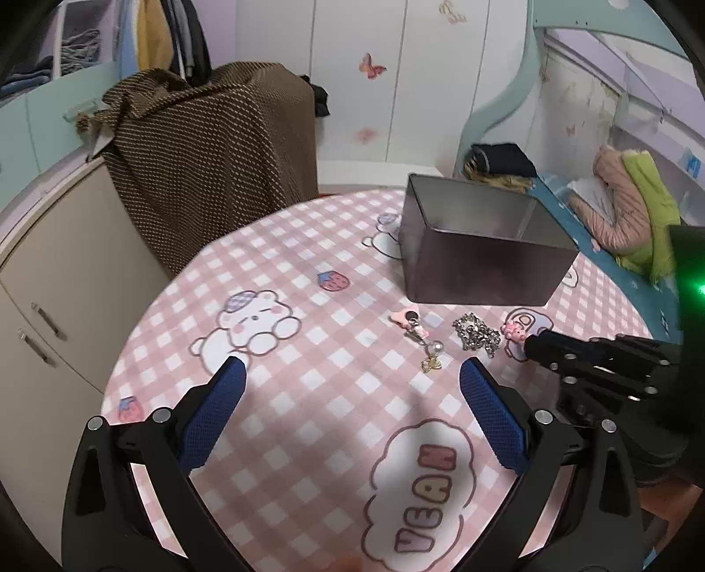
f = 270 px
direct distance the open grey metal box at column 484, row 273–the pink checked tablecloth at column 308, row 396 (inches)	5.8
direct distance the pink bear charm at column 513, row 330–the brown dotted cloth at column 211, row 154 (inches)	24.6
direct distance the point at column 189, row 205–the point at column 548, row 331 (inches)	29.7
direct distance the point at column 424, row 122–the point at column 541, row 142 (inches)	28.9
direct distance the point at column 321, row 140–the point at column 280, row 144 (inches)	26.9
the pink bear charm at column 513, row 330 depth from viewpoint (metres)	0.189
